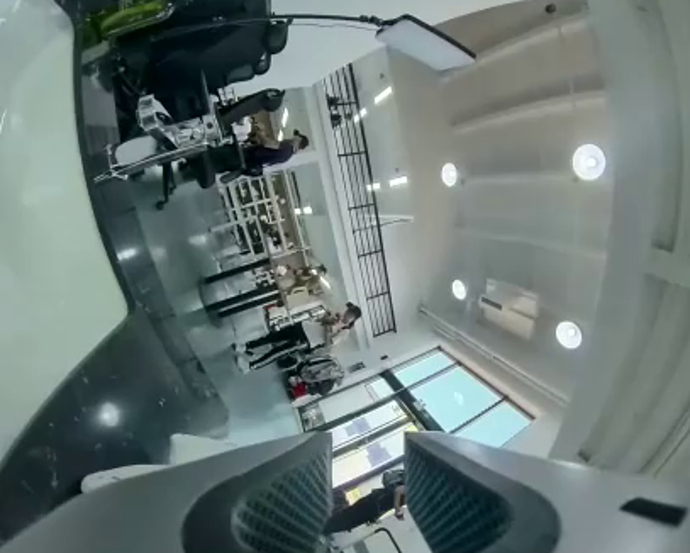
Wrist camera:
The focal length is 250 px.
| front-most of the spot at pixel (563, 128), the spot at pixel (472, 277) | spot at pixel (563, 128) |
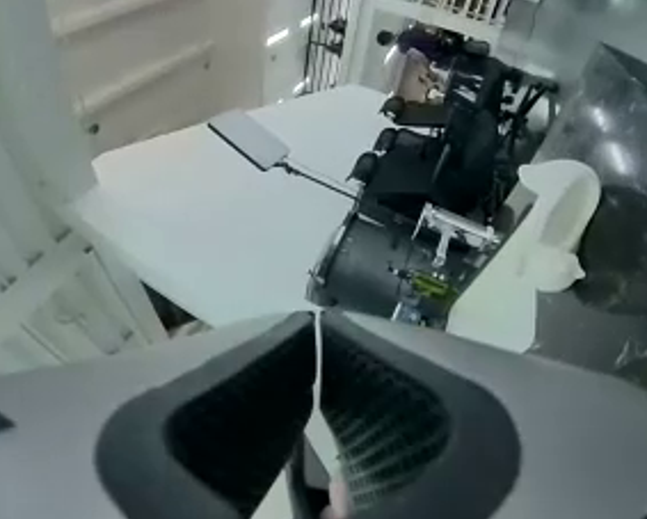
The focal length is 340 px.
| front-most of the spot at pixel (168, 33), the spot at pixel (126, 289) | spot at pixel (126, 289) |
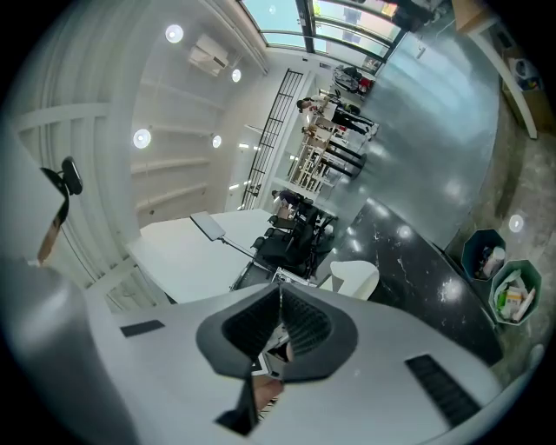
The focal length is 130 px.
| front-most of the spot at pixel (280, 110), the spot at pixel (378, 129) | spot at pixel (378, 129) |
